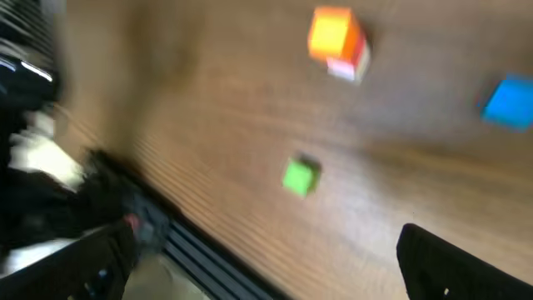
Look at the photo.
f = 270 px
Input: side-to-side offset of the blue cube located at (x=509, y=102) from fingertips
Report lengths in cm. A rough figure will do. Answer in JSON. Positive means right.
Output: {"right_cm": 16}
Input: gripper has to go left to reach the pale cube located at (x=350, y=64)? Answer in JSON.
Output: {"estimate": false}
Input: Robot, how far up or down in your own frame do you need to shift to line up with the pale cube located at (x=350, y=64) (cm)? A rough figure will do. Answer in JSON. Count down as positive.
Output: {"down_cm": -3}
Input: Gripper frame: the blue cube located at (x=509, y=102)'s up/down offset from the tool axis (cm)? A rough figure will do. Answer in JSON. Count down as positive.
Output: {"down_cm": -2}
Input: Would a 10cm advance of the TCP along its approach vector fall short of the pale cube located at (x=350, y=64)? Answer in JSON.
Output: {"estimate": true}
